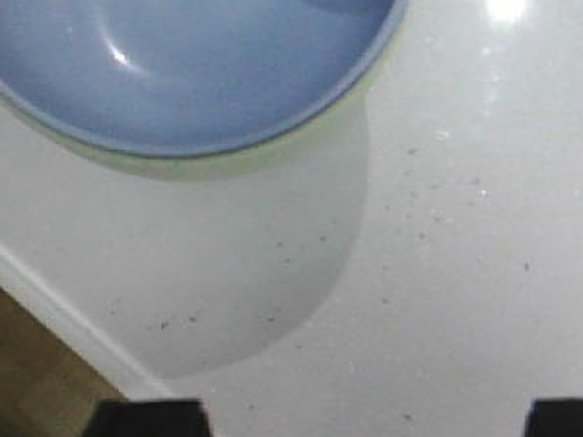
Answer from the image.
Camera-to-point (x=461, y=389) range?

29.2 centimetres

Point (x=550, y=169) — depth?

31.5 centimetres

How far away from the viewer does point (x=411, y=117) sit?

32.3 centimetres

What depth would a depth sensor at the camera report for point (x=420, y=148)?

31.9 centimetres

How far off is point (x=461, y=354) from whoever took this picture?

29.6 centimetres

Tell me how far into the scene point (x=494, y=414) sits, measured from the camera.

28.9 centimetres

